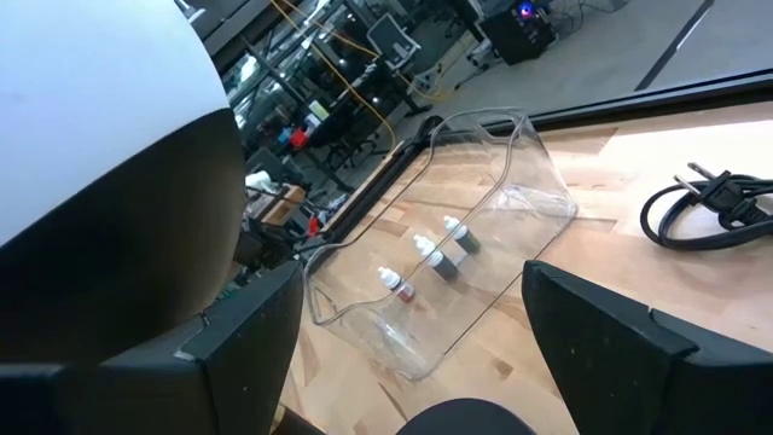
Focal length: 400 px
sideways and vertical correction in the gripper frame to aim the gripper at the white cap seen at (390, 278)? Move 0.5 cm to the left and 16.7 cm down.
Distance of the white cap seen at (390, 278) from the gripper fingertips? That's about 34.0 cm.
